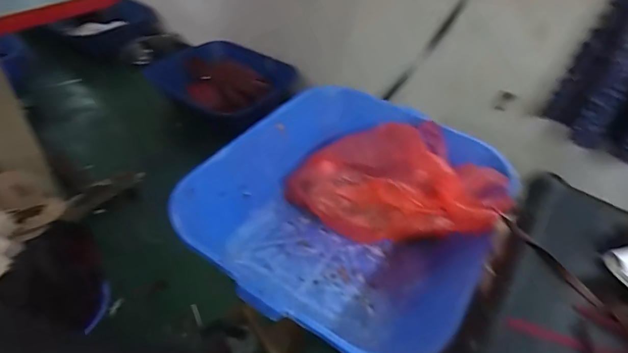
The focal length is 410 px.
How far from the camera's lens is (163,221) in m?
1.45

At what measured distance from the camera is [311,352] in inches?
42.98

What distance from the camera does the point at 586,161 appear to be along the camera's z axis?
1.40 metres

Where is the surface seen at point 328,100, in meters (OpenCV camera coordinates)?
(0.034, -0.178, 0.956)

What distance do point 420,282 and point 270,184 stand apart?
1.275 feet

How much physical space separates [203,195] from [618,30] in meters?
1.13

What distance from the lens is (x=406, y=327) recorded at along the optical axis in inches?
28.26

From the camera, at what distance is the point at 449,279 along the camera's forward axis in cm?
75.0

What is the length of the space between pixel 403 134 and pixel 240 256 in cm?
42.0

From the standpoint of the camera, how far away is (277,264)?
2.660 feet

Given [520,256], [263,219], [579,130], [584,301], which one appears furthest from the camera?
[579,130]

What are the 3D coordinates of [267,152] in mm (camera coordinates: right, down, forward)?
(-105, -54, 920)

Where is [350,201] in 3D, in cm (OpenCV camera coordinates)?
(7.6, 5.1, 84.1)

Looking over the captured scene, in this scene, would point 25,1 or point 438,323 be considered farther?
point 25,1

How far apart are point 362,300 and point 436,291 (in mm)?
140

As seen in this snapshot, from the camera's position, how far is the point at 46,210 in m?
0.97

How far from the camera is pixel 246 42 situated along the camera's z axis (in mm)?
2466

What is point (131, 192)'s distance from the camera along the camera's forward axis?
59.03 inches

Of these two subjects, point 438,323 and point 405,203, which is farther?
point 405,203

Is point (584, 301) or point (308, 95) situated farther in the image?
point (308, 95)

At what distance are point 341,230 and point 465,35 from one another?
93.7 centimetres

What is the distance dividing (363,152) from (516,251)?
1.308 feet

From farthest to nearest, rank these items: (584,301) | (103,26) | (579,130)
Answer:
(103,26)
(579,130)
(584,301)
